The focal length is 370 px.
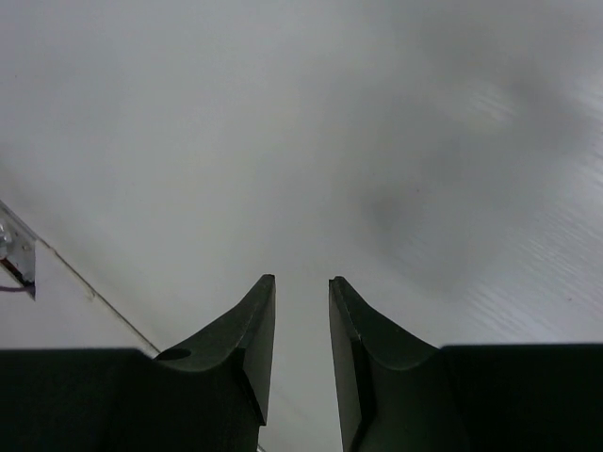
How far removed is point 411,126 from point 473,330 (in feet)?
0.462

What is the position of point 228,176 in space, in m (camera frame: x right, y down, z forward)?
(-0.067, -0.045, 0.311)

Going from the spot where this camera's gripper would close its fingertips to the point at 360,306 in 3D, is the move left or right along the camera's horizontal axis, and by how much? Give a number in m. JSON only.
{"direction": "right", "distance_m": 0.018}

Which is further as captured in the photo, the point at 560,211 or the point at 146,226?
the point at 146,226

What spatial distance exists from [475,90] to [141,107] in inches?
11.03

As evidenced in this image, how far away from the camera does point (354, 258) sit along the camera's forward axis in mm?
276

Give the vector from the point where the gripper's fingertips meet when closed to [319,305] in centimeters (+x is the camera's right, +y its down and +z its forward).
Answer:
(1.2, 4.0, 15.7)

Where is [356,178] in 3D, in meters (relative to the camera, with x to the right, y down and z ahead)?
(0.033, -0.036, 0.255)

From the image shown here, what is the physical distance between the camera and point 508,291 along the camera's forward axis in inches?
9.02

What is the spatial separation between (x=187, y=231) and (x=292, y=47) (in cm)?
19.7

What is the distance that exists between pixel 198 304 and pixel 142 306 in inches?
3.88

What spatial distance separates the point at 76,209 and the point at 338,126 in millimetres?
361

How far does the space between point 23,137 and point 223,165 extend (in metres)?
0.324

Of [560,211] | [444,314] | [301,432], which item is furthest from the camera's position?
[301,432]

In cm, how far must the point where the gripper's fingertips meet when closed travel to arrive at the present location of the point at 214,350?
7.5

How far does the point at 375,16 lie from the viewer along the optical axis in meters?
0.218

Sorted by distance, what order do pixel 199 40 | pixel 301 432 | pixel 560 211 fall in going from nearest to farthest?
pixel 560 211
pixel 199 40
pixel 301 432

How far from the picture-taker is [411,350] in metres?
0.075

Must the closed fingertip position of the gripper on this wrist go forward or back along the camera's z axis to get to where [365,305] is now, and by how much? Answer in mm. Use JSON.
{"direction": "back", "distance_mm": 40}

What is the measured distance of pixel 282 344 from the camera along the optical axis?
34.2cm

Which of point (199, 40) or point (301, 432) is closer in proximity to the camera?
point (199, 40)

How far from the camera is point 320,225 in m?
0.281

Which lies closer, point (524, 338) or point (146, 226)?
point (524, 338)

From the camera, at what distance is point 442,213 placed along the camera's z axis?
0.234m

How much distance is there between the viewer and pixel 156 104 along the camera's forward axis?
326 mm

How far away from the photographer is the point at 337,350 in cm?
11.0

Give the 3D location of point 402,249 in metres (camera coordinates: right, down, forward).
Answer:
(0.065, 0.013, 0.255)
